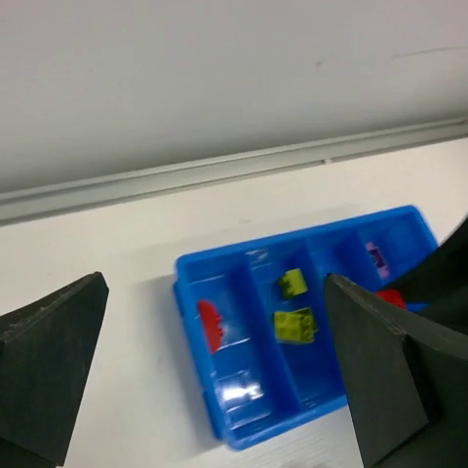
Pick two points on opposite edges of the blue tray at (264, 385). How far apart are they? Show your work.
Real size ≈ 19.7 cm
Edges: (297, 231), (338, 408)
Size in the image = √((338 - 297)² + (408 - 231)²) = 182 px
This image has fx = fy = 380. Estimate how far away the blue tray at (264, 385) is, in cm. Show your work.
Depth = focal length × real size / size in the image = 380 × 19.7 / 182 = 41.1 cm
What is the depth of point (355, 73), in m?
0.56
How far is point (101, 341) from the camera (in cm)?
43.9
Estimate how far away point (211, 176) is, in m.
0.58
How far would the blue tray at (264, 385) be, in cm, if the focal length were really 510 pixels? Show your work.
Depth = focal length × real size / size in the image = 510 × 19.7 / 182 = 55.2 cm
